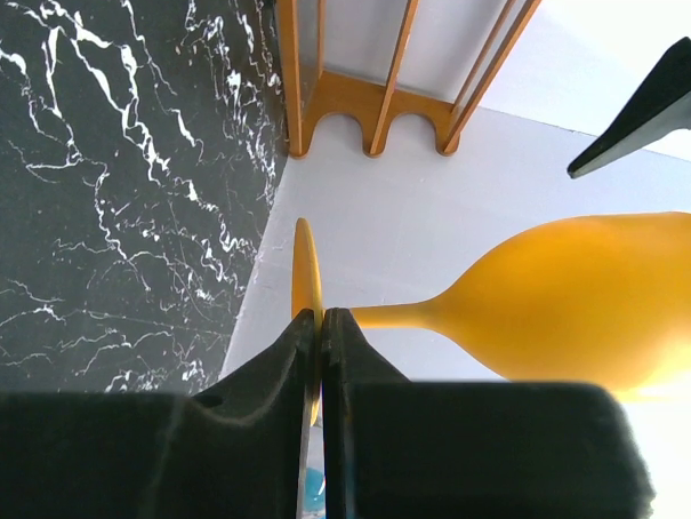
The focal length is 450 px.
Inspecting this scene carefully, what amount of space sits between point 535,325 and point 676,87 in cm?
15.7

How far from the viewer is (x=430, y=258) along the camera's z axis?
2.697ft

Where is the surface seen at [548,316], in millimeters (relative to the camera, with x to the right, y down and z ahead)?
(72, 20, 159)

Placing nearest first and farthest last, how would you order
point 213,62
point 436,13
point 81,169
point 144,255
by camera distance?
point 81,169, point 144,255, point 213,62, point 436,13

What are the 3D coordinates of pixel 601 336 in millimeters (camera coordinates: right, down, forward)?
(89, 27, 155)

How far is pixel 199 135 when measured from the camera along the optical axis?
405 mm

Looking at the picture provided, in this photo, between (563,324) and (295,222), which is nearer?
(563,324)

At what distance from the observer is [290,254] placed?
80.4 centimetres

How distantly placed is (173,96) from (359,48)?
521 millimetres

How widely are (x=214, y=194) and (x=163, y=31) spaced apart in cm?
20.1

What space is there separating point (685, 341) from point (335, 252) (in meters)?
0.674

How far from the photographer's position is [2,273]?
0.219 metres

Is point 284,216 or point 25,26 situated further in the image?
point 284,216

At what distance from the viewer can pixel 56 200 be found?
243 millimetres

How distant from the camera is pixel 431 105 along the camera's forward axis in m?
0.860

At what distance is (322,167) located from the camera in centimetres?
83.8

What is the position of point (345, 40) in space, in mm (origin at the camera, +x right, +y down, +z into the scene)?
(0, -374, 768)

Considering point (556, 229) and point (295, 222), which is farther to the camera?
point (295, 222)

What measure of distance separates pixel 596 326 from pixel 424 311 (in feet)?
0.197

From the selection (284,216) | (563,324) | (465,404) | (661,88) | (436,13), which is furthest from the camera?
(284,216)

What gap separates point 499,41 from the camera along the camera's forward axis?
61.8 cm

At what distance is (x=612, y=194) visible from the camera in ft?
2.814

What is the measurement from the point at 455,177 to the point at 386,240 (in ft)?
0.593
